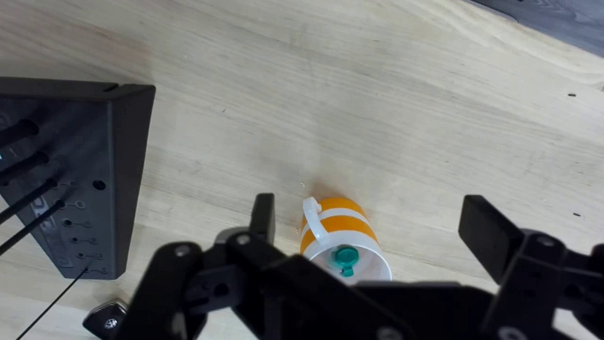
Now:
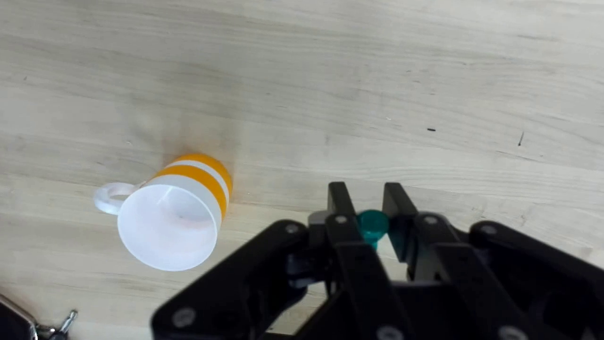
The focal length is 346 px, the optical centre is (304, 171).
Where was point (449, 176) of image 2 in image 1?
hidden
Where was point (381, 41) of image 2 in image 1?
[562, 134]
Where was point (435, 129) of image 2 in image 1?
[580, 214]
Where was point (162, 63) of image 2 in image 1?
[360, 119]
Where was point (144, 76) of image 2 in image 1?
[338, 128]
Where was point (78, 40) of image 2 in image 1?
[288, 85]
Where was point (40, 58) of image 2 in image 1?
[245, 95]
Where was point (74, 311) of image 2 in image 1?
hidden
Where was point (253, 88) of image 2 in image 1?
[434, 154]
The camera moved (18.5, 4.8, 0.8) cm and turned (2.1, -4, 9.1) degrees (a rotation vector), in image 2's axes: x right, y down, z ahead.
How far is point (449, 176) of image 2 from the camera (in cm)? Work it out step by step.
In image 1: hidden, so can't triangulate
Estimated depth ≈ 33.7 cm
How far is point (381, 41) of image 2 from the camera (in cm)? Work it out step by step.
In image 1: (562, 134)
Lens distortion: small
Without the rotation = (562, 134) rotated by (-2.1, 4, -9.1) degrees = (591, 101)
Disparity in x = 591 - 381 = 210 px
Pixels from centre = 591 - 304 = 287 px
Depth = (focal length * move right - pixels from centre * move ahead) / disparity = (346 * 18.5 - 287 * 0.8) / 210 = (6401 - 229.6) / 210 = 6171.4 / 210 = 29.4 cm
